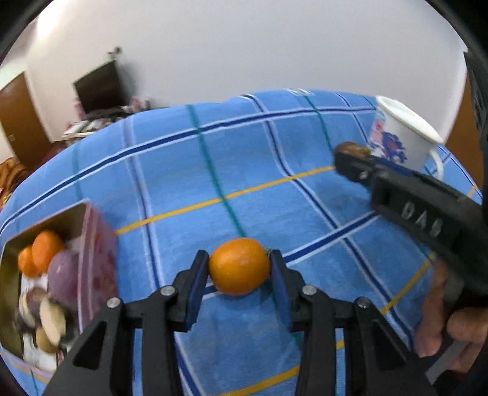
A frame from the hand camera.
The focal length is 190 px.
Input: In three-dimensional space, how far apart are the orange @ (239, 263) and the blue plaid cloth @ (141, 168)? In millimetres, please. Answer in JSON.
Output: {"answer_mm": 140}
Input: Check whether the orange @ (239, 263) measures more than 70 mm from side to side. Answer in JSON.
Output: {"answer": false}
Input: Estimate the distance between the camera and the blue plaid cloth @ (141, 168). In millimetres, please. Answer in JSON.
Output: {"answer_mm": 169}
